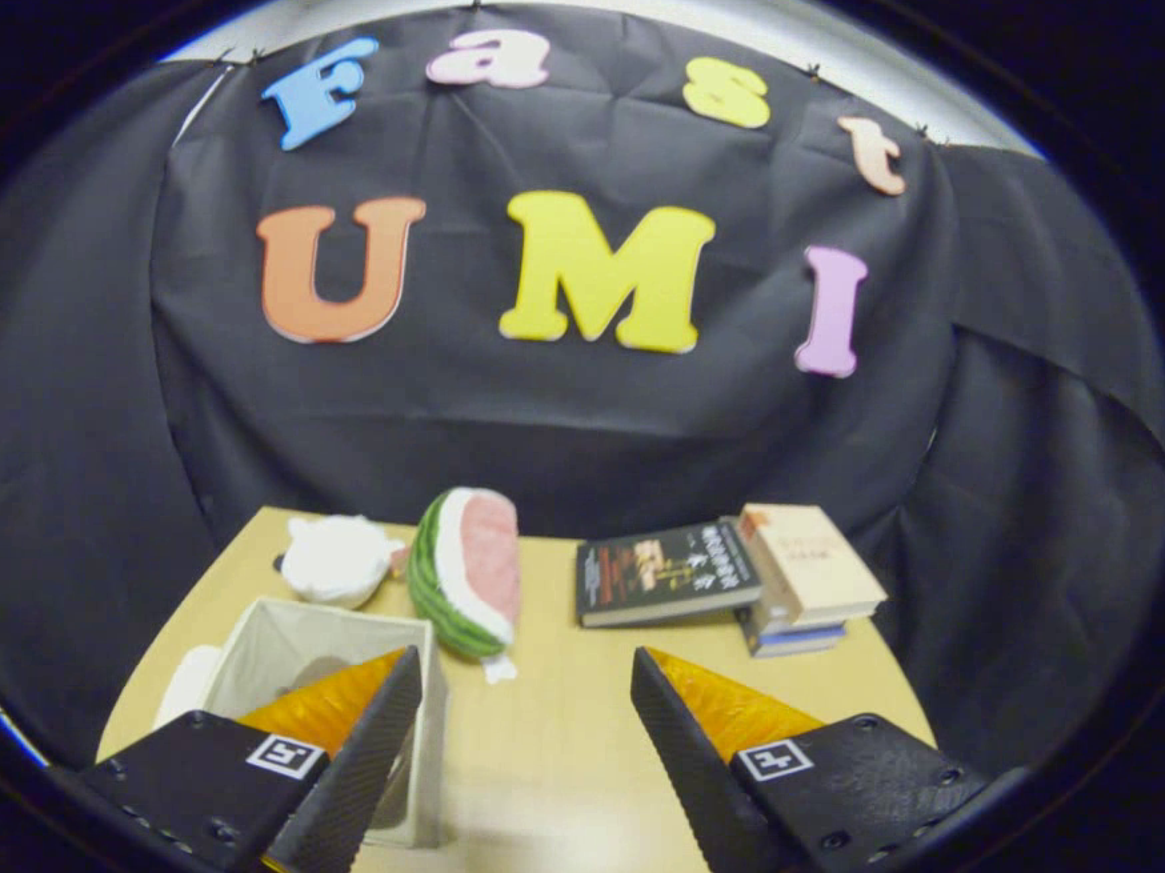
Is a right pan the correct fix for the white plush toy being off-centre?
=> no
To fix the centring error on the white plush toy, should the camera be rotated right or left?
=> left
